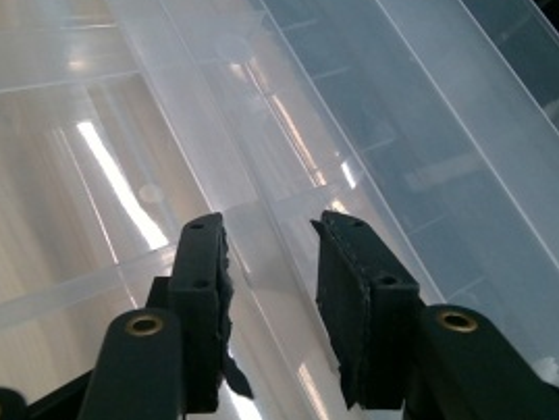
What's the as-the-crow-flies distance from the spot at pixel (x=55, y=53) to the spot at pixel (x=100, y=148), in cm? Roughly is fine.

Around 8 cm.

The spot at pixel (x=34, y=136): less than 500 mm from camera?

yep

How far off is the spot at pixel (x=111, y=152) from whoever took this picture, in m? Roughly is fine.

0.29 m.

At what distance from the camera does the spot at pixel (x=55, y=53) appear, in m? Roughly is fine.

It's about 0.31 m away.

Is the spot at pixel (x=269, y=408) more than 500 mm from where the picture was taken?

nope

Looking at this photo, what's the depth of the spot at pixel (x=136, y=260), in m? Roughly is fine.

0.27 m, roughly.

